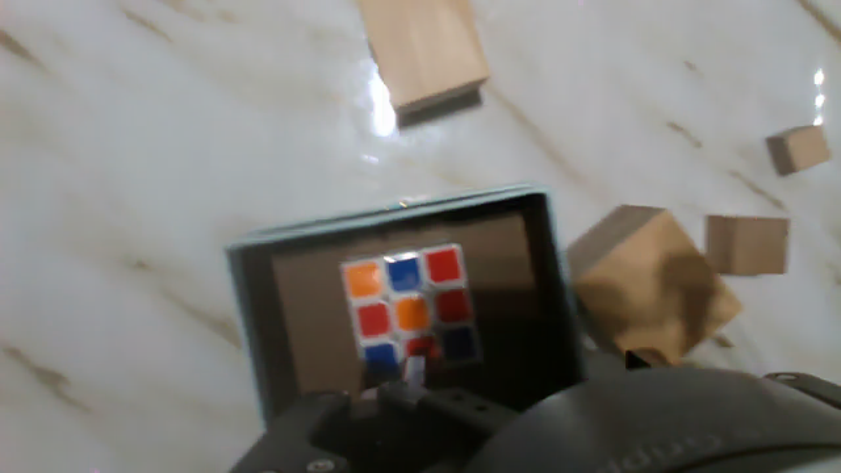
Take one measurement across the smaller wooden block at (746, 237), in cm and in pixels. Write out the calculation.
Real size ~ 3.1 cm
Opposite edges: (745, 274), (748, 216)
Size in pixels = sqrt((748 - 745)**2 + (274 - 216)**2) = 58 px
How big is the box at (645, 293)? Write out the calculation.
Real size ~ 8.0 cm
Opposite edges: (594, 226), (689, 350)
Size in pixels = sqrt((689 - 594)**2 + (350 - 226)**2) = 156 px
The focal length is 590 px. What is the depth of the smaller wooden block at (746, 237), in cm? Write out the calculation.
Distance from the camera = focal length * real size / size in pixels = 590 * 3.1 / 58 = 31.5 cm
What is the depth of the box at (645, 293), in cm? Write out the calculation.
Distance from the camera = focal length * real size / size in pixels = 590 * 8.0 / 156 = 30.3 cm
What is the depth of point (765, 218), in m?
0.31
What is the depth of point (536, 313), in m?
0.33
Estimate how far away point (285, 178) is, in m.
0.33
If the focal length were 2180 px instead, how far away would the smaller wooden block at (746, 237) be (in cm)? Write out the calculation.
Distance from the camera = focal length * real size / size in pixels = 2180 * 3.1 / 58 = 116.5 cm
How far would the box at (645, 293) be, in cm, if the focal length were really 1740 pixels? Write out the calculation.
Distance from the camera = focal length * real size / size in pixels = 1740 * 8.0 / 156 = 89.2 cm
